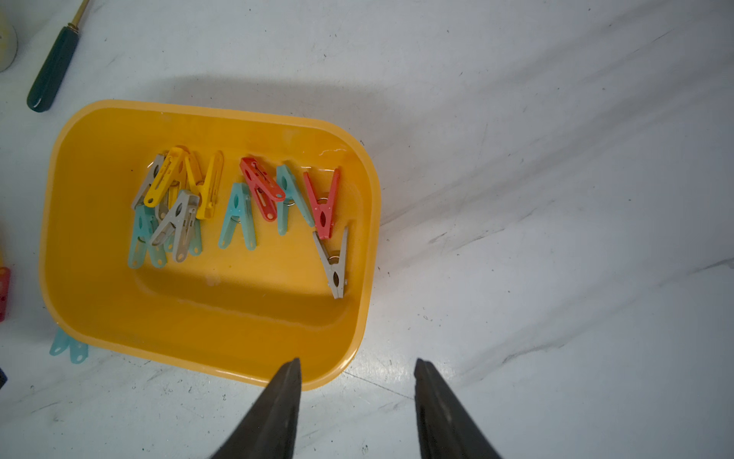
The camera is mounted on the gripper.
depth diff the yellow storage box located at 199,111 - the surface at 276,436:
10.7cm.
the surface at 658,127 distance from lens:
19.8cm.
the surface at 358,402 z-depth:
22.5cm.
the surface at 59,104 depth estimate:
26.2cm.
camera depth of the surface at 412,347:
22.0cm.
